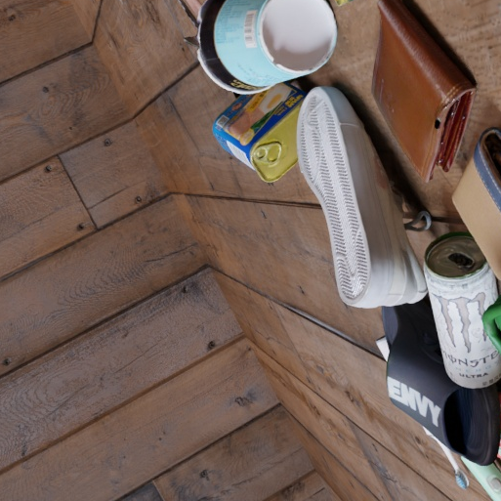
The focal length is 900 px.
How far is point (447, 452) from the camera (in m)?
1.14
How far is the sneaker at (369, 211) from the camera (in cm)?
85.1
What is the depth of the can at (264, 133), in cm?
95.4
